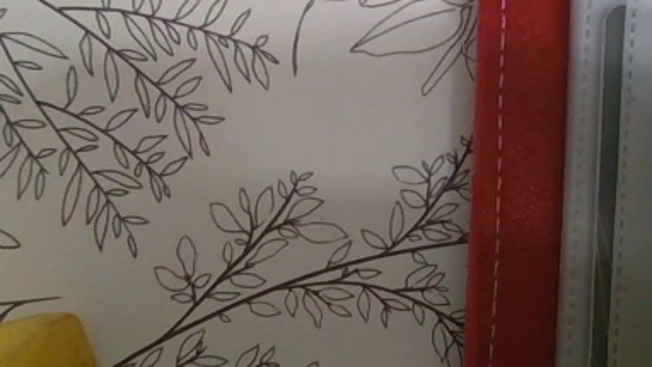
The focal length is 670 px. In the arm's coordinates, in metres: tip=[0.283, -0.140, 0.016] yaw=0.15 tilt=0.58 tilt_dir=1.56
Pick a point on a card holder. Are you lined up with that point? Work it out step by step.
Card holder: pixel (524, 197)
Spot straight below the gripper: (402, 329)
Offset right in the picture ≈ 0.017 m
Offset up in the picture ≈ 0.020 m
Picture right, in the arm's axes = (cos(yaw), sin(yaw)) = (cos(0.15), sin(0.15)) = (0.989, 0.149)
Picture up, in the arm's axes = (-sin(yaw), cos(yaw)) = (-0.149, 0.989)
Move = offset right × picture right + offset up × picture up = 0.017 × (0.989, 0.149) + 0.020 × (-0.149, 0.989) = (0.014, 0.022) m
Goal = tip + move = (0.283, -0.140) + (0.014, 0.022) = (0.297, -0.118) m
Distance to move = √(0.014² + 0.022²) = 0.026 m
Lined up (within 0.02 m)? 0.026 ≥ 0.02, so no
